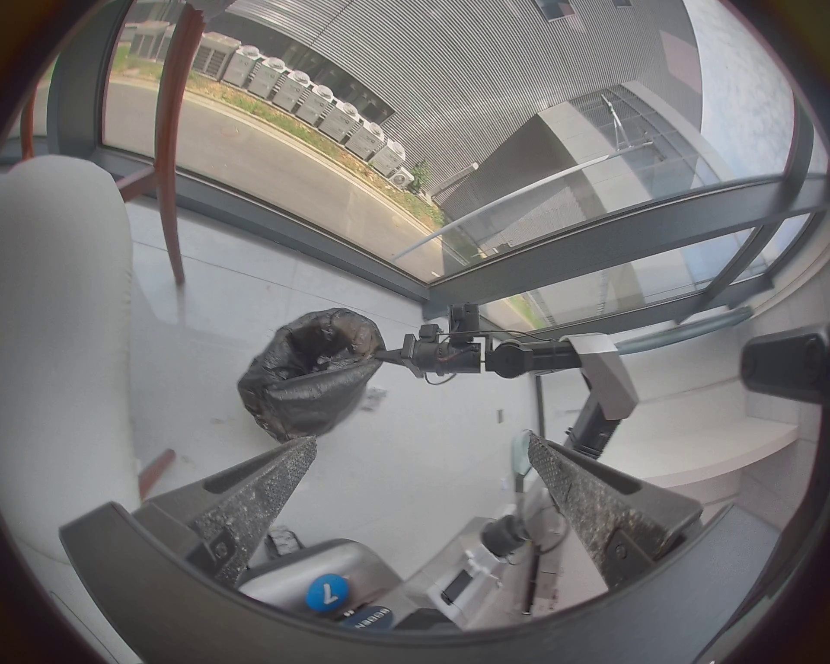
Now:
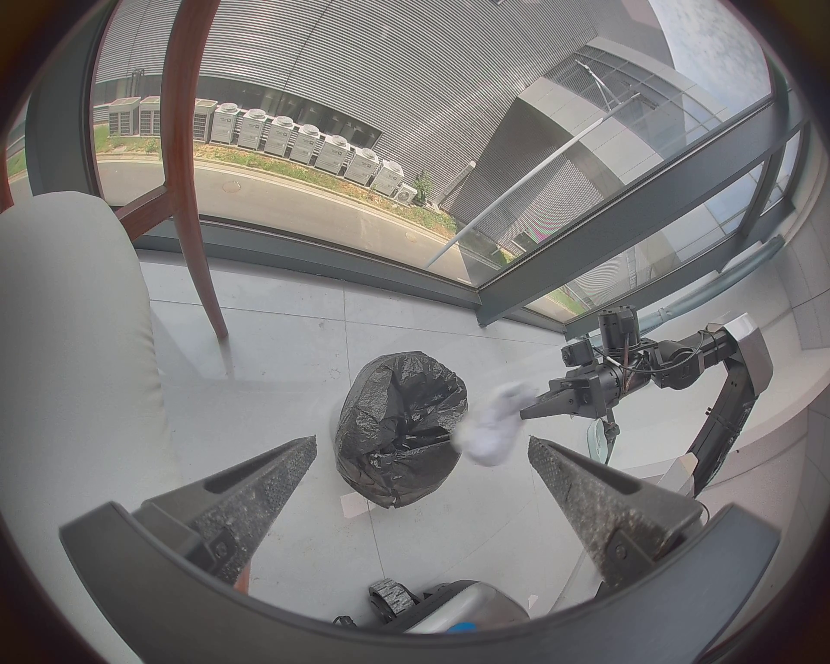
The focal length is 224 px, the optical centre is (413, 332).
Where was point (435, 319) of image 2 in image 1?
[379, 304]
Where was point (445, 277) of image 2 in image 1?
[399, 268]
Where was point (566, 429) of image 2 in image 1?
[492, 433]
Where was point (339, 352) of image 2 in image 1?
[278, 315]
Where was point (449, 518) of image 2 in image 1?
[352, 485]
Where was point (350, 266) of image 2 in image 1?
[307, 240]
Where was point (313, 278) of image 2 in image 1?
[272, 244]
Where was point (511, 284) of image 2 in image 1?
[458, 288]
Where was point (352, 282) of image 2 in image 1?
[307, 255]
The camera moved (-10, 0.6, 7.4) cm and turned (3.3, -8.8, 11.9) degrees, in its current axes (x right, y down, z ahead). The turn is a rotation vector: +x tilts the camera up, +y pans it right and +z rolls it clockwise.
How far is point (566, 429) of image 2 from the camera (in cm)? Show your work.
Same point in image 1: (492, 433)
Lens distortion: too large to triangulate
Estimated depth: about 129.4 cm
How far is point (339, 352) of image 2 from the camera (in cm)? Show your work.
Same point in image 1: (278, 315)
Lens distortion: too large to triangulate
Estimated depth: about 57.6 cm
